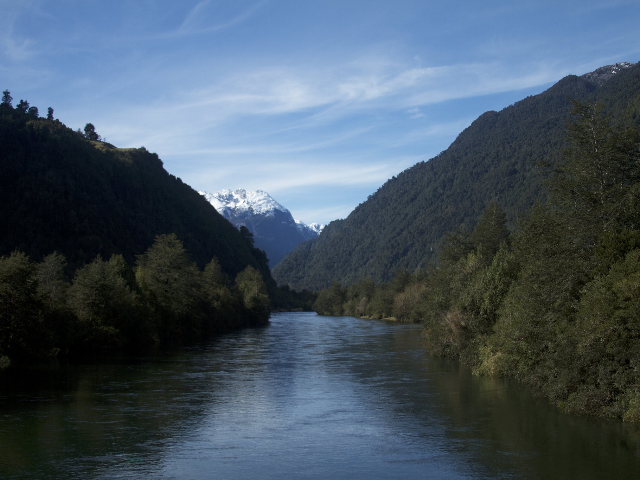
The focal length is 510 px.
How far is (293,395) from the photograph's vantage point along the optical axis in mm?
34181

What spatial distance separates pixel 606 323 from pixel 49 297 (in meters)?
47.3

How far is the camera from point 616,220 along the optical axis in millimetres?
28328

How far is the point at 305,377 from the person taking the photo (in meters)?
41.8

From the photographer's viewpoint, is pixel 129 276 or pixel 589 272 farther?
pixel 129 276

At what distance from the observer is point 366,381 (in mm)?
38602

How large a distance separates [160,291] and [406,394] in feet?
169

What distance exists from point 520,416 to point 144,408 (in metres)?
20.9

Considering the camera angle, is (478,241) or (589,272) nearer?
(589,272)

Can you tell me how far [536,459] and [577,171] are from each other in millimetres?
17296

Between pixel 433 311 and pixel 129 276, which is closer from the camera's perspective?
pixel 433 311

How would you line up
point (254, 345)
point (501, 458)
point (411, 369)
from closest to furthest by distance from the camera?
point (501, 458) → point (411, 369) → point (254, 345)

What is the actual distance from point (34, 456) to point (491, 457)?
60.6 ft

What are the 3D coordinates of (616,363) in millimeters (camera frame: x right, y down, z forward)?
(13843, 5749, 23742)

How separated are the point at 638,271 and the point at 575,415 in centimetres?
814

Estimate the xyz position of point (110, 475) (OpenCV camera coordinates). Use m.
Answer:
(-7.64, 8.58, 18.46)

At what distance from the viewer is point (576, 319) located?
26.7 metres

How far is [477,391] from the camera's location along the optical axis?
112 feet

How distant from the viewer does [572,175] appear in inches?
1252

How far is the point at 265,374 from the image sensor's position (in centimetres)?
4292

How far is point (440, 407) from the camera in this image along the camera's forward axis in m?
29.6

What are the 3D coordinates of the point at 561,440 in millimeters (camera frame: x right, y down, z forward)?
(10813, 8980, 22811)

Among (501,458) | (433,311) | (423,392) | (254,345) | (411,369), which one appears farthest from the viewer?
(254,345)
